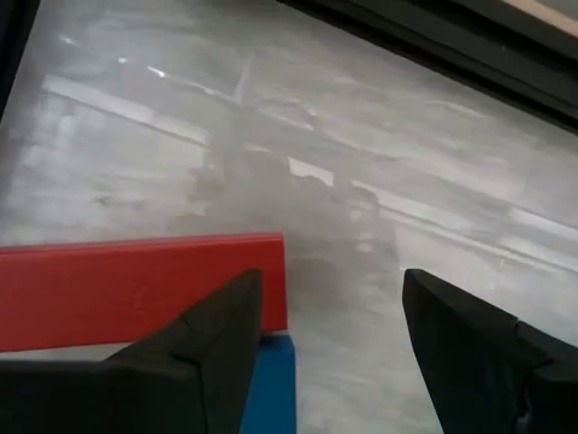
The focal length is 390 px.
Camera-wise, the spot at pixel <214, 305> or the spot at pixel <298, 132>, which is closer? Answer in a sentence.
That would be the spot at pixel <214, 305>.
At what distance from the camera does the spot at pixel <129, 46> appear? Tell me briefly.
4.8in, roughly.
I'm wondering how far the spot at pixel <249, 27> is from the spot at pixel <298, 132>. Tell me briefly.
Around 1.5in.
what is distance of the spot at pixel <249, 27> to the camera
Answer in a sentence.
It's roughly 5.0in from the lens.
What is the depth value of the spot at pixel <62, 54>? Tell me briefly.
Estimated at 4.7in.
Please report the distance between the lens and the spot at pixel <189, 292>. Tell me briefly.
Around 4.5in.
